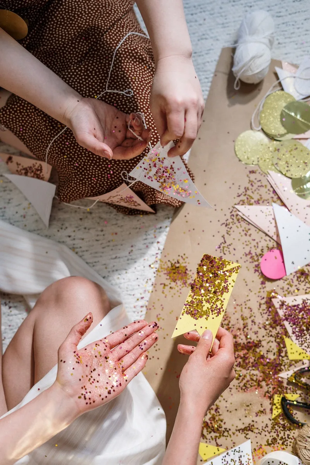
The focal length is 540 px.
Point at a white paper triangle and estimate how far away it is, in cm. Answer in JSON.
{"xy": [168, 176], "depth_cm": 88.8}
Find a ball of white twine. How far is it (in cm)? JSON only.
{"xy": [254, 48], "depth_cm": 100.0}
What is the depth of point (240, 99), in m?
1.065
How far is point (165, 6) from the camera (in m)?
0.790
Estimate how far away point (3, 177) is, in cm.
109.1
